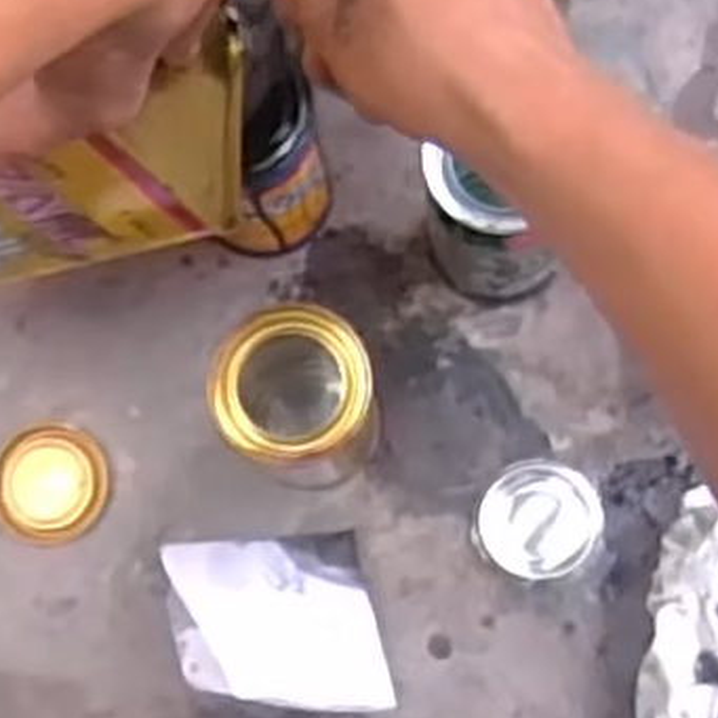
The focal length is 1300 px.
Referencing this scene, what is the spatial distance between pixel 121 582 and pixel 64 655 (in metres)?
0.05

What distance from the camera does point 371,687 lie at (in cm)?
64.4

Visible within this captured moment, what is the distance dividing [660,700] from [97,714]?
290mm

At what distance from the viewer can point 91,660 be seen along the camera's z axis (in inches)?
27.04

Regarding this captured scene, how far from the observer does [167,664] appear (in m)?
0.69

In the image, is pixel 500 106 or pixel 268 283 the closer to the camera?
pixel 500 106

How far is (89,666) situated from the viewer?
686 mm

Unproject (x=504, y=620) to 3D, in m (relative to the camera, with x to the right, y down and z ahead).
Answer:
(0.075, 0.136, 0.677)

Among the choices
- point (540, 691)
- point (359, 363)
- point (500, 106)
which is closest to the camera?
point (500, 106)

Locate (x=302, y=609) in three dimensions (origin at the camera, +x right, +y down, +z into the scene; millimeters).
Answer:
(-29, 125, 647)

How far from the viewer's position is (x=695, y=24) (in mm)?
729

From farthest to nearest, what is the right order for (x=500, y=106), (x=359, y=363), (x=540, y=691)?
(x=540, y=691)
(x=359, y=363)
(x=500, y=106)

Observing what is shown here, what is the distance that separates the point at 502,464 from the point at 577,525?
0.166 ft

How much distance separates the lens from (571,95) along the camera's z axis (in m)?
0.35

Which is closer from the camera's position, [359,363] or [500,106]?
[500,106]

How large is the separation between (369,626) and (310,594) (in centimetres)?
3.4

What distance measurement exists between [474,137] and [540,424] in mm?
348

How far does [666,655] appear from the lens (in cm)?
61.8

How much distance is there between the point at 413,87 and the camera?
1.248 feet

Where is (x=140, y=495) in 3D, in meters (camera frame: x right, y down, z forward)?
(-0.119, 0.074, 0.700)

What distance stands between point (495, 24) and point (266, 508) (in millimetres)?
375

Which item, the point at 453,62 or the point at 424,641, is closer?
the point at 453,62

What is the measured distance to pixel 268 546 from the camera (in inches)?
26.21
